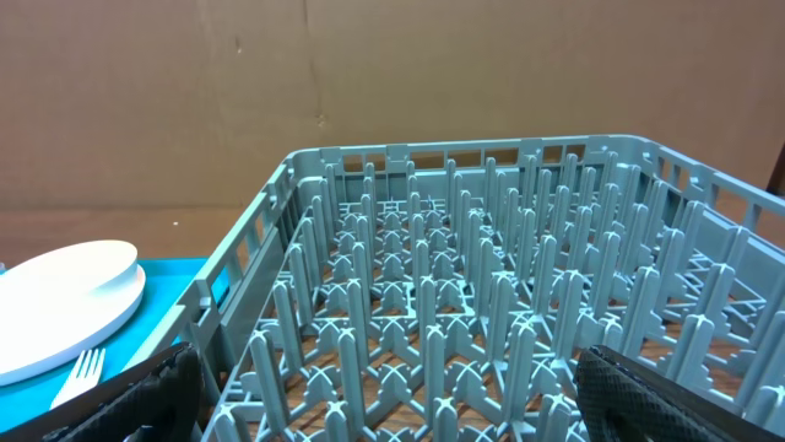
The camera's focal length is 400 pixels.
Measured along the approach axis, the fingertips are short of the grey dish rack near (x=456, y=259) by 31.1 cm.
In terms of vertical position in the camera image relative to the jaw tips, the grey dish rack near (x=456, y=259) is further up.
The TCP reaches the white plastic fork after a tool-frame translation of 24.9 cm left, 18.0 cm down and 16.2 cm forward.
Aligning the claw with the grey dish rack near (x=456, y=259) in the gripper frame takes 7.3 cm right and 15.2 cm down.
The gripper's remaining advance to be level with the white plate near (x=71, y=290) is 23.5 cm.
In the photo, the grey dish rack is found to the right of the gripper.
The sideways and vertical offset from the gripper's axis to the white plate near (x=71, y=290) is 30.0 cm left and 14.4 cm down.
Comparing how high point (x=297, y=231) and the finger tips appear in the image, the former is higher.
